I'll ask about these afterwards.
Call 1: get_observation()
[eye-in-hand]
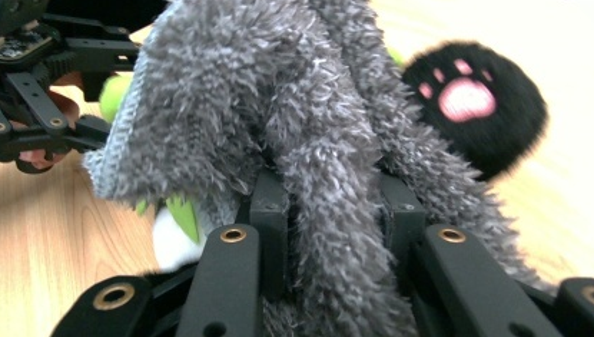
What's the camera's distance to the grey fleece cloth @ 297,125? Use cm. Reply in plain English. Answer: 8.4 centimetres, roughly.
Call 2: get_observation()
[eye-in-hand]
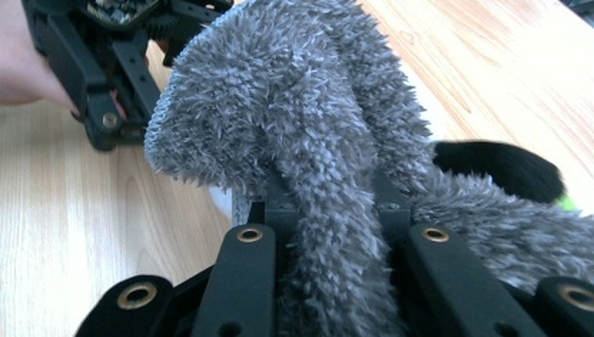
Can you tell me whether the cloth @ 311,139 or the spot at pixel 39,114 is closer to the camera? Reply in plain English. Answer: The cloth @ 311,139, it seems.
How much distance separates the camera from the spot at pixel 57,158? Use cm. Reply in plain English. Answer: The camera is 24.5 centimetres from the spot at pixel 57,158.
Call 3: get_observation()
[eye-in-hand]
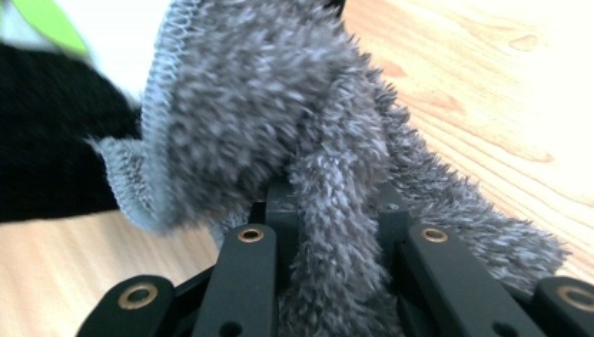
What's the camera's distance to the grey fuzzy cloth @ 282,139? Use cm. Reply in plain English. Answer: About 8.4 centimetres.
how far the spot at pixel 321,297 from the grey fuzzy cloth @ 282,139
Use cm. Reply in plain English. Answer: It comes to 4.0 centimetres.
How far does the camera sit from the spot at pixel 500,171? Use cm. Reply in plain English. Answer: That's 14.4 centimetres.
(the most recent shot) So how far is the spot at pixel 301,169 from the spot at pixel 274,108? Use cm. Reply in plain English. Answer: Approximately 1.8 centimetres.
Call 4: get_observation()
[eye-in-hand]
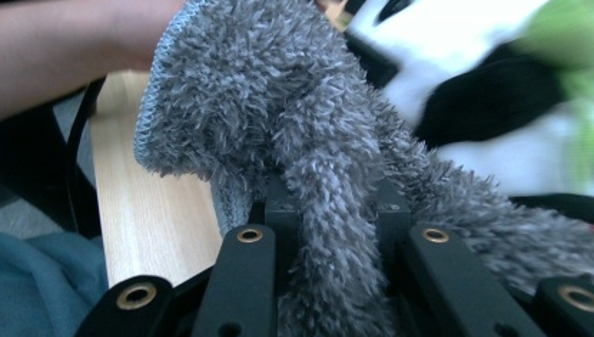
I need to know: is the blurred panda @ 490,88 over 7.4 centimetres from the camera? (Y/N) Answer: Y
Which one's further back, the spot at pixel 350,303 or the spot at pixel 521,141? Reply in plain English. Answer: I'd go with the spot at pixel 521,141.
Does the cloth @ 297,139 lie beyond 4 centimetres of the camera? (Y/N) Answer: Y
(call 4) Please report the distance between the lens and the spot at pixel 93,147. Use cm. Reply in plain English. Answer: Maybe 28.2 centimetres.
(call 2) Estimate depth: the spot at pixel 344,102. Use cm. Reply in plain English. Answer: It's roughly 8.6 centimetres from the lens.
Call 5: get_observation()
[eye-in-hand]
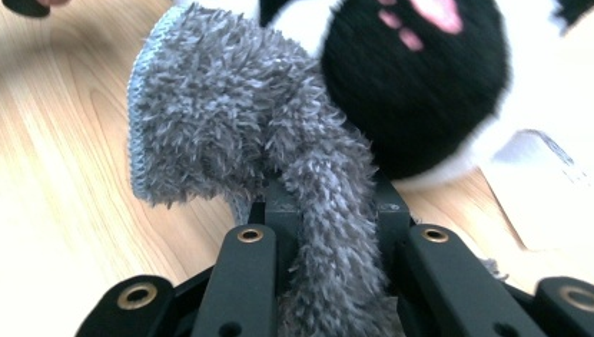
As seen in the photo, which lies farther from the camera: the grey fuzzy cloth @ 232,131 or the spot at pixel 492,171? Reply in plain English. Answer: The spot at pixel 492,171, it's more distant.
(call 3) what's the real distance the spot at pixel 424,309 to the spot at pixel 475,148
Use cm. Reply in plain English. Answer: I'd say 11.3 centimetres.
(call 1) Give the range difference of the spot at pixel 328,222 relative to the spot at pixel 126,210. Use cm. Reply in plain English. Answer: -17.0 centimetres, approximately.
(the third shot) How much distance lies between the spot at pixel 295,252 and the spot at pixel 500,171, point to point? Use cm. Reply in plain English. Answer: About 11.8 centimetres, straight-line.
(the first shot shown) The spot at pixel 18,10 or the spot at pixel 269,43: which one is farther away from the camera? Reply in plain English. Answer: It would be the spot at pixel 18,10.
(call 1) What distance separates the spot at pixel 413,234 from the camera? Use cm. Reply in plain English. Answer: The spot at pixel 413,234 sits about 7.4 centimetres away.
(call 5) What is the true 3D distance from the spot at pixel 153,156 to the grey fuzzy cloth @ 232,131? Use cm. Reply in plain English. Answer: roughly 2.5 centimetres
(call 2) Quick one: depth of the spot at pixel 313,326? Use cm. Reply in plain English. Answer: It's roughly 7.0 centimetres from the lens.
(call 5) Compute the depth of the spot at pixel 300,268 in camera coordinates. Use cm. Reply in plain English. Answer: Somewhere near 7.6 centimetres.
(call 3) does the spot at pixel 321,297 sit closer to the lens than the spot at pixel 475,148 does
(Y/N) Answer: Y
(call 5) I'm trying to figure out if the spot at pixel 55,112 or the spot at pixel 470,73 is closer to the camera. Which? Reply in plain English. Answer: The spot at pixel 470,73 is nearer.
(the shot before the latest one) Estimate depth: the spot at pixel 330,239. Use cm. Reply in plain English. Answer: 7.3 centimetres or so.
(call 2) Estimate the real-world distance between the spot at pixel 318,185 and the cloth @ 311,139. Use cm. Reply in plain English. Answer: Close to 1.3 centimetres.
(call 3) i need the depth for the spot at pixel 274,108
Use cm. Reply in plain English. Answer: Close to 8.0 centimetres.
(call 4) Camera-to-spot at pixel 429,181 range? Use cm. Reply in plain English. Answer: 10.8 centimetres, roughly.
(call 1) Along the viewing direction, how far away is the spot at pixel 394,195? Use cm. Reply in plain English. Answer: I'd say 8.0 centimetres.
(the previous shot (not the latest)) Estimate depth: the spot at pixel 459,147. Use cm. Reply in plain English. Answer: 14.0 centimetres from the camera.
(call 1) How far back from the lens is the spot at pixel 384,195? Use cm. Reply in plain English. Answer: Its depth is about 8.1 centimetres.
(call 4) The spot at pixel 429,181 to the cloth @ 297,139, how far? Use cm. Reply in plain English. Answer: Around 5.2 centimetres.
